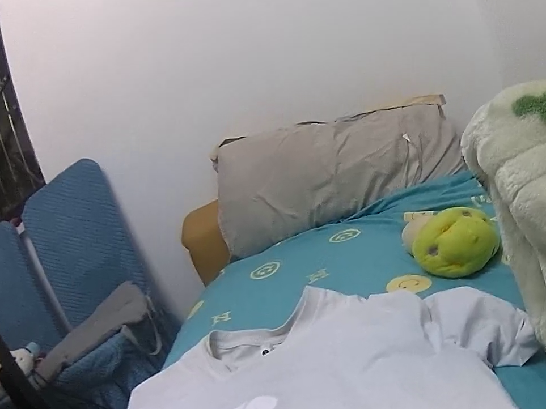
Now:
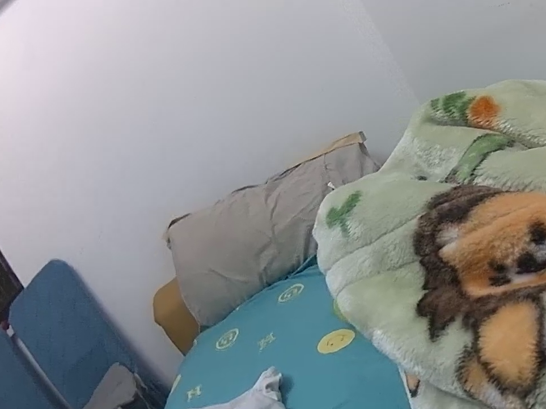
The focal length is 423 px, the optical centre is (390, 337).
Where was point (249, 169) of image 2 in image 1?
[318, 105]
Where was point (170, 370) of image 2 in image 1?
[186, 300]
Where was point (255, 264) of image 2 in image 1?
[309, 200]
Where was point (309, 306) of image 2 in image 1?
[372, 248]
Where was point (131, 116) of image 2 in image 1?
[205, 27]
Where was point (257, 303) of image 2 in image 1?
[304, 240]
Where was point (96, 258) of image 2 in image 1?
[132, 165]
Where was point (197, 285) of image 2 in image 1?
[239, 211]
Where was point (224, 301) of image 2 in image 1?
[265, 232]
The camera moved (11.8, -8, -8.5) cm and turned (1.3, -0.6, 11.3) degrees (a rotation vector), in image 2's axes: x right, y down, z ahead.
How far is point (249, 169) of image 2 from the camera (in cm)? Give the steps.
In image 1: (318, 105)
Lens distortion: too large to triangulate
Depth ≈ 124.2 cm
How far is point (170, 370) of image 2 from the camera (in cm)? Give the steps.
In image 1: (186, 300)
Lens distortion: too large to triangulate
Depth ≈ 142.2 cm
